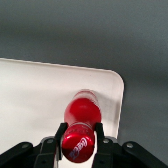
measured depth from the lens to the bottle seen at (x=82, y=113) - 0.142 meters
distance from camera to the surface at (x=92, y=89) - 0.294 meters
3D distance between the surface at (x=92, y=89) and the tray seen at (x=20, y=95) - 0.168 meters
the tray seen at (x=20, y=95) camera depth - 0.315 meters
